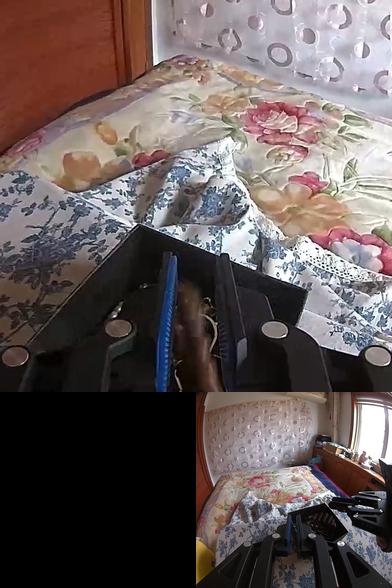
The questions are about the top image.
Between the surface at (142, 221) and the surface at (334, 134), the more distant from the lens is the surface at (334, 134).
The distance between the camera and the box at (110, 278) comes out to 21.9 cm.
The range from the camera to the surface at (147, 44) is 213.3 cm.
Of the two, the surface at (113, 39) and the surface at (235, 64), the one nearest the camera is the surface at (113, 39).
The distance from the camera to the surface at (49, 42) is 91.1 cm.
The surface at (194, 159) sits 80.9 cm from the camera.
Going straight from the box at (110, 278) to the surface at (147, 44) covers 222.3 cm.
